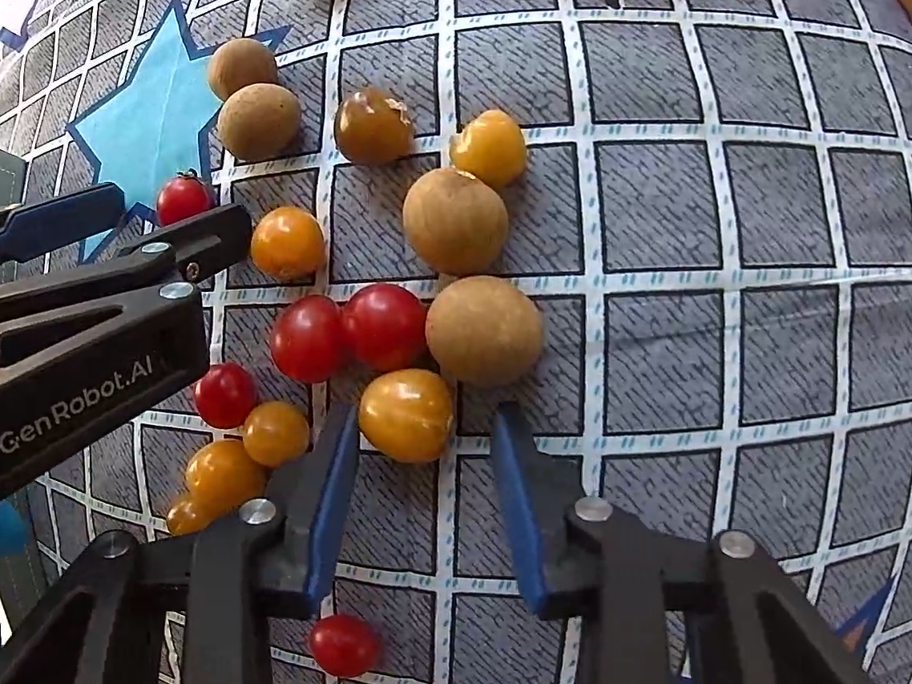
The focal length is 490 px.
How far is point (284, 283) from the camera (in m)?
0.151
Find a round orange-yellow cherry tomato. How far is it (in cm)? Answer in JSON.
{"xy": [405, 406], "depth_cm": 11.5}
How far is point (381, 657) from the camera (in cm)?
13.0
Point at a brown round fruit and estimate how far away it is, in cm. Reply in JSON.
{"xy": [485, 334], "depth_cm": 11.2}
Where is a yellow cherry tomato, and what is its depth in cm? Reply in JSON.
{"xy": [276, 432], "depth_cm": 13.1}
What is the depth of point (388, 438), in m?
0.116
